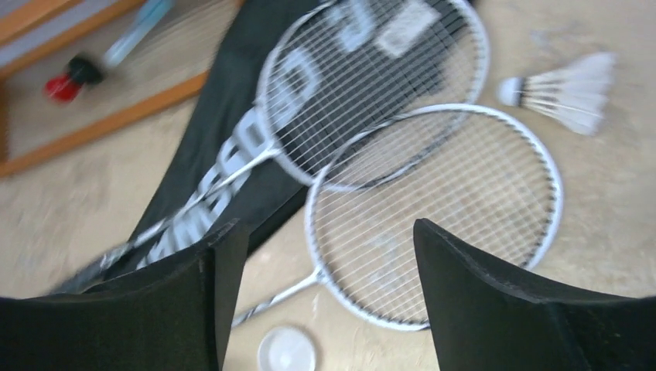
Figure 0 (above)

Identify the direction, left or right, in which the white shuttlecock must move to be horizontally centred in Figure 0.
Left.
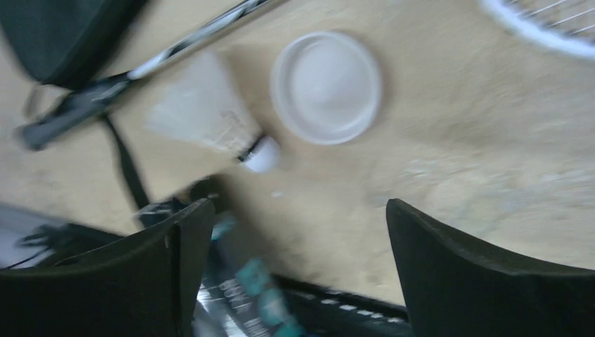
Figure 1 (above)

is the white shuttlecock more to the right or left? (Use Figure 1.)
Left.
